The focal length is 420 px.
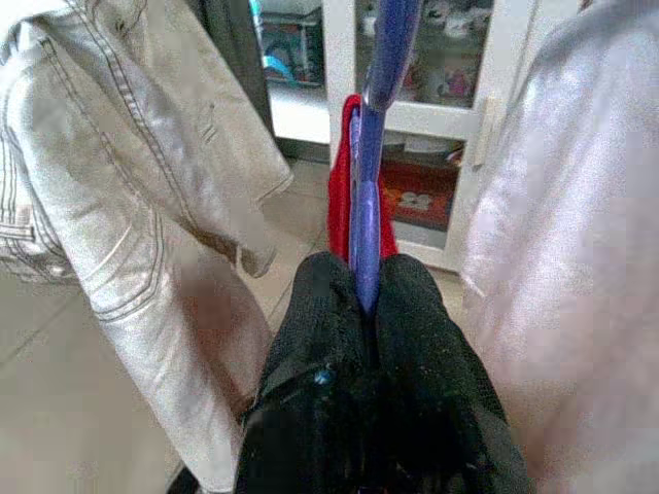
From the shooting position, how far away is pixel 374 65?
69mm

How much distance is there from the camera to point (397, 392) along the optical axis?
2.50 inches

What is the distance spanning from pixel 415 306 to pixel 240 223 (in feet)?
1.42

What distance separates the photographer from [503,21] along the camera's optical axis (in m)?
0.67

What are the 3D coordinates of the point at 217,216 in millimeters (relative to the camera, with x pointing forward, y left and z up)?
(440, 118, 27)

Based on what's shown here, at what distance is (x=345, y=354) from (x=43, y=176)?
28.7 centimetres

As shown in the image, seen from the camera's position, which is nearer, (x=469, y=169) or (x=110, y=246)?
(x=110, y=246)

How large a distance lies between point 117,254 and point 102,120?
0.10 m

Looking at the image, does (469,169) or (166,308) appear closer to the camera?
(166,308)

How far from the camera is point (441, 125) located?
2.747 feet

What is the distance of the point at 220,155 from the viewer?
48.3 cm

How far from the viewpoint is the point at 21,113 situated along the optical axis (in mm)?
259

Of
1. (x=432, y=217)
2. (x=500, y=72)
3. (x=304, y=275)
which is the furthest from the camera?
(x=432, y=217)

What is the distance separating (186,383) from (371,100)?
0.34 meters

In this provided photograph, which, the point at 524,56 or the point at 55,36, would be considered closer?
the point at 55,36

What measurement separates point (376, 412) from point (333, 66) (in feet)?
2.88

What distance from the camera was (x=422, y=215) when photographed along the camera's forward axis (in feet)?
3.59

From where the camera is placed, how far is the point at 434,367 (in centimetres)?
6.1

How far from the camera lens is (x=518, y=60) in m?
0.70

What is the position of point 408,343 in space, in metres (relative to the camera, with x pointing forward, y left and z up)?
(0.066, -0.012, -0.016)

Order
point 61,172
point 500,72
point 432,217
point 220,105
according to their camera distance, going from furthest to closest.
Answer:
point 432,217, point 500,72, point 220,105, point 61,172

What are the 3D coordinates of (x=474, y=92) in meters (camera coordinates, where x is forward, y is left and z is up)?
(0.794, -0.277, 0.288)

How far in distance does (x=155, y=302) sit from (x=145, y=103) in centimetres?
16.1
